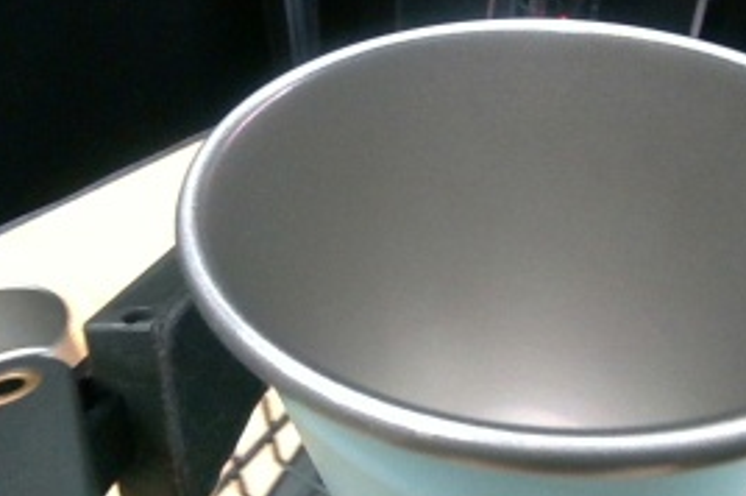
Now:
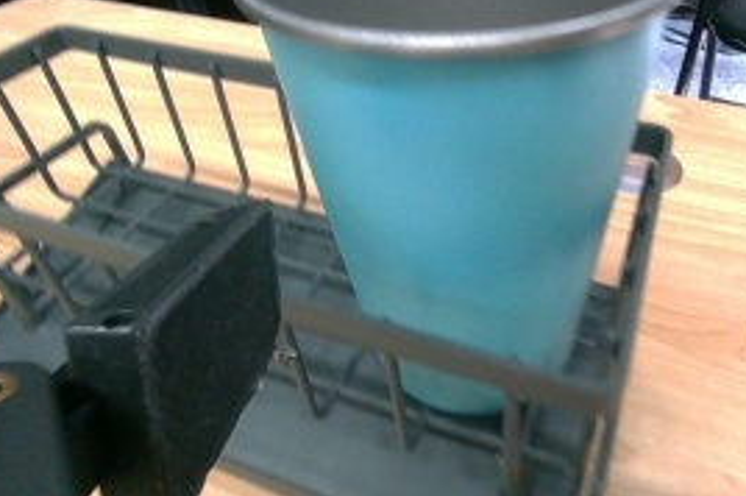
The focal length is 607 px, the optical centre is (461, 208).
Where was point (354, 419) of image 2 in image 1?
out of view
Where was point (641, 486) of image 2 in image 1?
out of view
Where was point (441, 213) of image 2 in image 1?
out of view
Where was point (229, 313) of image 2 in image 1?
on the gripper
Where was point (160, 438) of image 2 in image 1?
on the gripper
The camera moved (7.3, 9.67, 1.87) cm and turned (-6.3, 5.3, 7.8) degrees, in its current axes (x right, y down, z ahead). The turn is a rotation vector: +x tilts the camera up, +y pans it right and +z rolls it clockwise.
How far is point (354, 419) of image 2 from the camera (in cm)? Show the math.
Same point in image 1: out of view, so can't triangulate
Depth by eye ≈ 19.1 cm
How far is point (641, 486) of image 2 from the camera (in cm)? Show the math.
Same point in image 1: out of view, so can't triangulate
Depth by eye ≈ 19.4 cm
